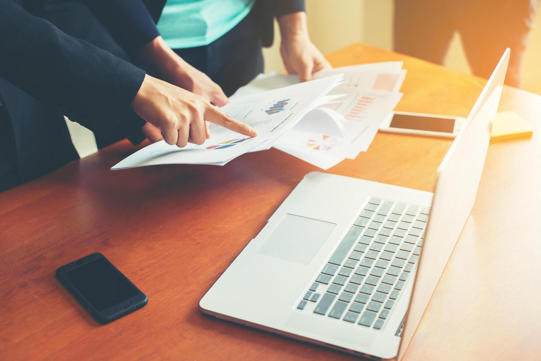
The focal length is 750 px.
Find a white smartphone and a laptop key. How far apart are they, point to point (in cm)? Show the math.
White smartphone: pixel (422, 124), depth ≈ 126.8 cm
Laptop key: pixel (345, 245), depth ≈ 96.3 cm
Gap in the image plane ≈ 24.0 cm
Depth gap = 126.8 − 96.3 = 30.5 cm
Distance = √(gap in the image plane² + depth gap²) = √(24.0² + 30.5²) = 38.8 cm
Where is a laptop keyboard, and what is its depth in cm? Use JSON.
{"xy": [369, 265], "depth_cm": 92.1}
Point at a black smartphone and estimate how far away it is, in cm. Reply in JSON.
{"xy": [100, 288], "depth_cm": 94.0}
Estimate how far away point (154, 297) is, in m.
0.931
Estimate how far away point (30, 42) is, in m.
1.006
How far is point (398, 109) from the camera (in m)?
1.339
